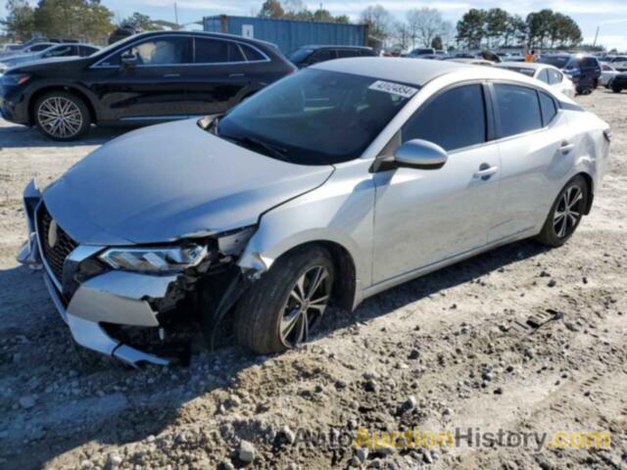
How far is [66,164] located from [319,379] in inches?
204

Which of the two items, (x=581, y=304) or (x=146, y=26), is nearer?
(x=581, y=304)

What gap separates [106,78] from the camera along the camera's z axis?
7828mm

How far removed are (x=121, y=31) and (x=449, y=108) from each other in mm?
16408

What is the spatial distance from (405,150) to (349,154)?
0.34 m

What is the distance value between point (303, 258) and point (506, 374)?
144 centimetres

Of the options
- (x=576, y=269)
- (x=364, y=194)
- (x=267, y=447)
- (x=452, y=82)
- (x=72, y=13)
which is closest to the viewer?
(x=267, y=447)

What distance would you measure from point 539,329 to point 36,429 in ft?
10.3

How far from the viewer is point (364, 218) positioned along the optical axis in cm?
307

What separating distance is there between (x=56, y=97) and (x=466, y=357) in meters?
7.12

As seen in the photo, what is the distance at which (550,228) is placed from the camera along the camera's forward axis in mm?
4715

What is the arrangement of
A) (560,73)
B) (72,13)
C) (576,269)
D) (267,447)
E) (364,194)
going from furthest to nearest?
(72,13) > (560,73) > (576,269) > (364,194) > (267,447)

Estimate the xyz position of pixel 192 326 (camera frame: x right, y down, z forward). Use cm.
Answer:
(-66, 50, 280)

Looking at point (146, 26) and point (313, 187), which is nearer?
point (313, 187)

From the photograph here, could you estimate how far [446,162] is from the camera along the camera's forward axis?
329 centimetres

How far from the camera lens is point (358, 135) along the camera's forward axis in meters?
3.26

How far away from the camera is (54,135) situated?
7.85m

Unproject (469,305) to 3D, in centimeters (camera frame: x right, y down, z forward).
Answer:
(118, 53, 387)

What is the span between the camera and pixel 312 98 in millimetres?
3809

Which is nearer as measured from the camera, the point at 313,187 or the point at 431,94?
the point at 313,187

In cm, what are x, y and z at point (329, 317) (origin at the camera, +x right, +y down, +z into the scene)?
(11, 57, 353)

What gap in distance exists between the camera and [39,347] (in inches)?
117

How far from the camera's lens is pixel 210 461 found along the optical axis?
2348 millimetres
